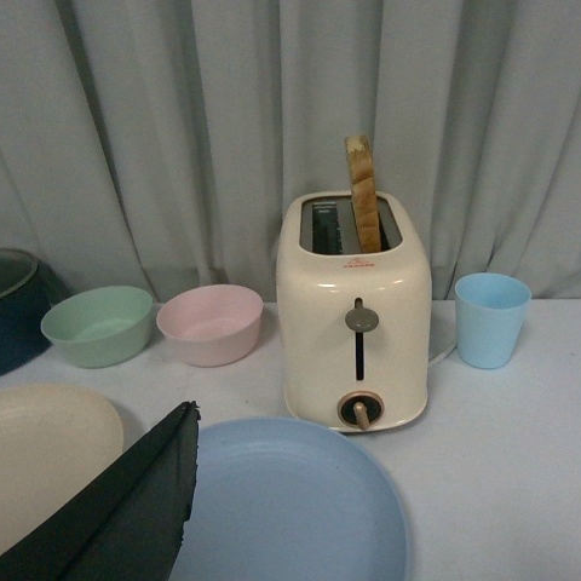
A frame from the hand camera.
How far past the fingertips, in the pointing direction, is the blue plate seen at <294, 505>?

16.4 centimetres.

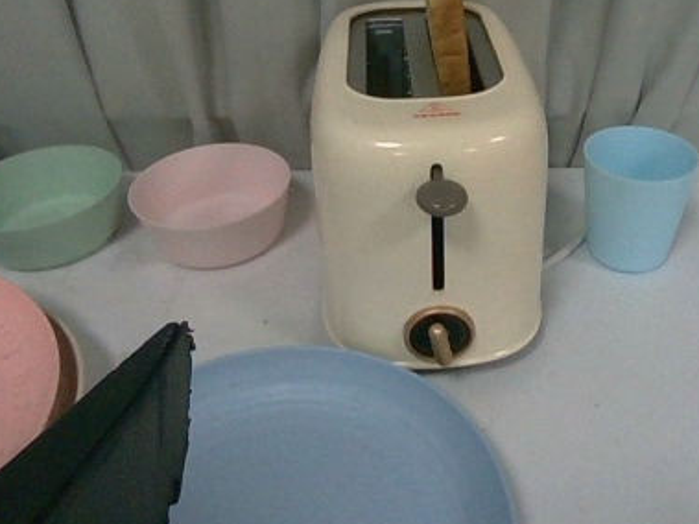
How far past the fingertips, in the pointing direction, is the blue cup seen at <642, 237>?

32.3 centimetres.

